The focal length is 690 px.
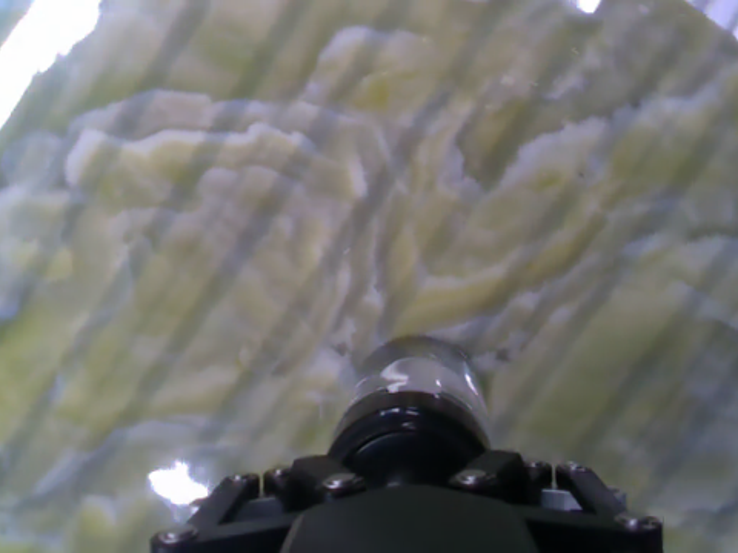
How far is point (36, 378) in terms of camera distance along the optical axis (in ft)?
1.221

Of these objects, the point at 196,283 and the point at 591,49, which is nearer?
the point at 591,49

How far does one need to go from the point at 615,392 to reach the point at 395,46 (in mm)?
203

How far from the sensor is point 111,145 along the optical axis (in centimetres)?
35.3

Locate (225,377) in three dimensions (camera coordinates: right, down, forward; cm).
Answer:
(-7.3, 5.1, 36.2)

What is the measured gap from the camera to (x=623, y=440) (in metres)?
0.346

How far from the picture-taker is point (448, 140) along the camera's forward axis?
33.7 cm

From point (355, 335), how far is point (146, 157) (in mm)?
136

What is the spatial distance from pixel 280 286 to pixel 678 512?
0.234 metres

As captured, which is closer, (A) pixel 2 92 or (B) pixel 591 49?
(B) pixel 591 49

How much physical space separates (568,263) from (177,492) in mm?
233

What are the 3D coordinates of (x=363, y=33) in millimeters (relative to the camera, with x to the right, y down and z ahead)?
(-2, -117, 334)

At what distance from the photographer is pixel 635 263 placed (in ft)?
1.098

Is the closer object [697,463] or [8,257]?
[697,463]

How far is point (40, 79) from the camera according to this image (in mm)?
353

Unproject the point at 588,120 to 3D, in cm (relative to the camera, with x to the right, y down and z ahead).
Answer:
(10.6, -7.5, 32.9)

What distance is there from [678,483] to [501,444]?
92 millimetres

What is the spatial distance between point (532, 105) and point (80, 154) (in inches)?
8.79

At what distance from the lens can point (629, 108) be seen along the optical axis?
326 millimetres

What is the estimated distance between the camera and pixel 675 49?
1.053 feet

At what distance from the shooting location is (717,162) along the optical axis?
12.79 inches
